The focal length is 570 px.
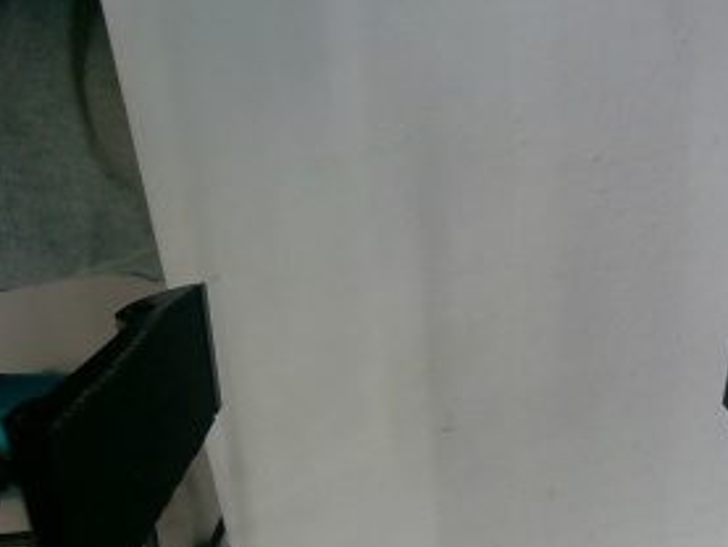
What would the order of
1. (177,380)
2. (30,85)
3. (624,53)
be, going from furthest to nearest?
(30,85) → (624,53) → (177,380)

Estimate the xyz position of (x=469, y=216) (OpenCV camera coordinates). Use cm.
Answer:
(4.0, -2.1, 21.2)

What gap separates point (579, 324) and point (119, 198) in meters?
0.240

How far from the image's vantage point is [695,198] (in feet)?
0.668

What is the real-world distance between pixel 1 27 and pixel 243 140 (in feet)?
0.604

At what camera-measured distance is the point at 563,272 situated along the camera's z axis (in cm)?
21.4

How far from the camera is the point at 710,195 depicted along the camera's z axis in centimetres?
20.3

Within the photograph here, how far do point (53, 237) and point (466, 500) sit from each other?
255 mm

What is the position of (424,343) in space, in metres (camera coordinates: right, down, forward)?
(0.024, 0.027, 0.224)

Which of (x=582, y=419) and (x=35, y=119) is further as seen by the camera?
(x=35, y=119)

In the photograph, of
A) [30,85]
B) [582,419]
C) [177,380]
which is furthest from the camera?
[30,85]

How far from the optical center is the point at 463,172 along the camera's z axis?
0.209 metres

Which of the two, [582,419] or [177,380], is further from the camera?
[582,419]

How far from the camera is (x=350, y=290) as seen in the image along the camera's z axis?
0.222m

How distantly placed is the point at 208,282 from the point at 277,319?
0.030m

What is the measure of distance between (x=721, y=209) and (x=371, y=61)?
0.462 feet

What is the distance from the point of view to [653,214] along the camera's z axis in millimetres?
206

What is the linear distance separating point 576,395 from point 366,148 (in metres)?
0.128

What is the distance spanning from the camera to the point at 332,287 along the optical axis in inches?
8.76

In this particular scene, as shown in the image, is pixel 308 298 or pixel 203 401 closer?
pixel 203 401

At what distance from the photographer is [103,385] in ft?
0.230

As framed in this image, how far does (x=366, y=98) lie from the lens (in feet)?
0.679

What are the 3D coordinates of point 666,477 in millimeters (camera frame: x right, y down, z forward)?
(126, 85, 228)
